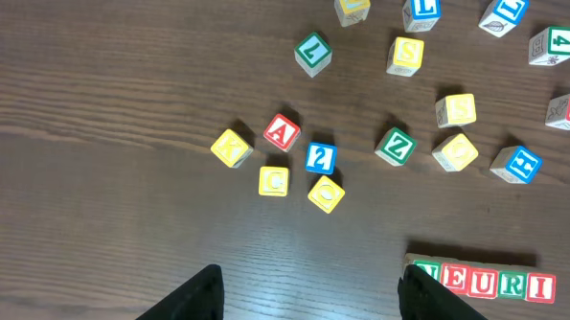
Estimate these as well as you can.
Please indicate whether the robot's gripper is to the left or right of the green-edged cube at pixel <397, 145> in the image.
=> left
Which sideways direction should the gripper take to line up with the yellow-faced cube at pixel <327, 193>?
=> right
